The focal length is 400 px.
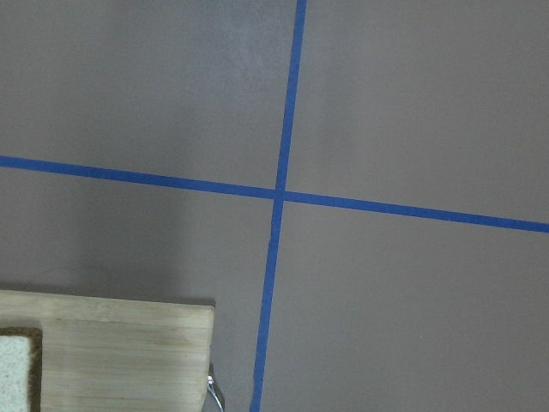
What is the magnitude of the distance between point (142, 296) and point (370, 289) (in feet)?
0.748

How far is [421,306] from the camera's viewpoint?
0.417 metres

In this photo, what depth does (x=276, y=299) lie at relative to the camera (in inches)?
15.72

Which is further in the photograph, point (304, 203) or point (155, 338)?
point (304, 203)

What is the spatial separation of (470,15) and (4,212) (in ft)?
1.726

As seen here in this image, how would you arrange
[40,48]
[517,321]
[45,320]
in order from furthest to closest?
[517,321], [40,48], [45,320]

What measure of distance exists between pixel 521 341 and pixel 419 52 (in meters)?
0.331

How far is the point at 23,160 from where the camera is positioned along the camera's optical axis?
1.241 ft

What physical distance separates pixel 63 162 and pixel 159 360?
20.9 cm

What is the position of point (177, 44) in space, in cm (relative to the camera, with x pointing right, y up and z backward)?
(-9.9, 16.3, -40.2)

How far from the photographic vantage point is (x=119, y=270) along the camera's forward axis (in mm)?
383

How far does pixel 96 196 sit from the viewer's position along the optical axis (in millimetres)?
384

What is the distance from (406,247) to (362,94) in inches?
6.62

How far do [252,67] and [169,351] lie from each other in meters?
0.290

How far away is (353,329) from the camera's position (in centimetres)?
40.7

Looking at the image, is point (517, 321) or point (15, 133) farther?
point (517, 321)

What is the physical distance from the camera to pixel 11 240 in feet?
1.224

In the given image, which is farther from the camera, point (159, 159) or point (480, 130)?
point (480, 130)

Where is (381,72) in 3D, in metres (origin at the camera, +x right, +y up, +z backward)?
(0.113, 0.142, -0.425)

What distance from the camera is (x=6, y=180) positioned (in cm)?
37.6

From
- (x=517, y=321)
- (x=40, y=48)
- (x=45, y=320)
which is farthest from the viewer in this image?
(x=517, y=321)

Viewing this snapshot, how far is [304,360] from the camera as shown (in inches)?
15.71

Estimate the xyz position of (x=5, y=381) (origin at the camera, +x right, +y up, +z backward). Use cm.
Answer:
(-23.8, -15.6, -34.7)
